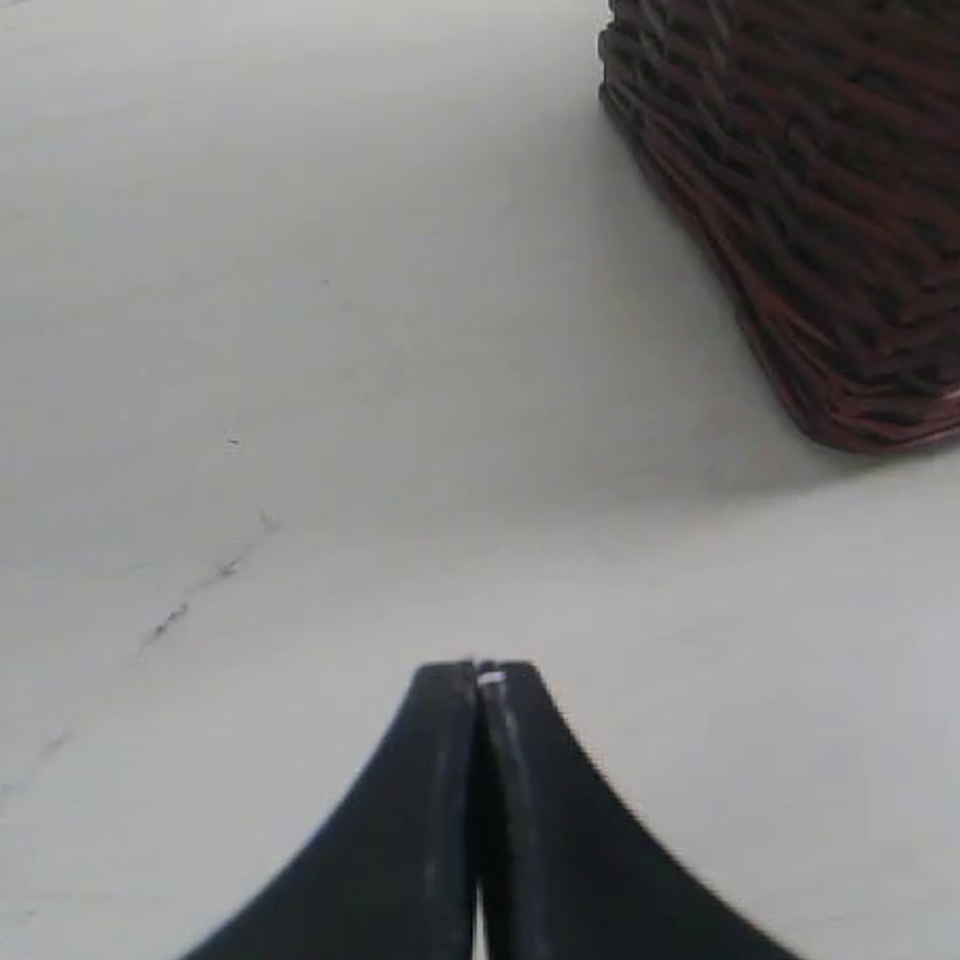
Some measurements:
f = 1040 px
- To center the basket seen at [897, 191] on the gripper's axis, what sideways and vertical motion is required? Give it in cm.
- The gripper should go 12.0cm to the right and 3.9cm up.
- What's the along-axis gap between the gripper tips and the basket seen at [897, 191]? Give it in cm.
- It's 20.7cm.
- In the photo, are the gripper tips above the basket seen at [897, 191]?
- No.
